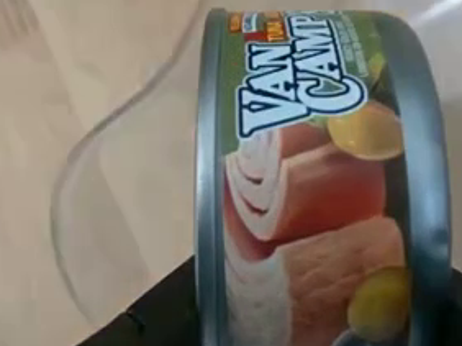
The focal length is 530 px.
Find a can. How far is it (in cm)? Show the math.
Position in the image: (321, 156)
Endpoints: (195, 218), (449, 218)
Span in the image = 449 - 195 = 254 px
Physical span ≈ 4.0 cm
Depth = focal length · physical span / span in the image = 530 · 4.0 / 254 = 8.3 cm
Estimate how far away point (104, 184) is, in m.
0.256
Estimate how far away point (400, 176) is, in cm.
8.3
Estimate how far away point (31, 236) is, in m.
0.277
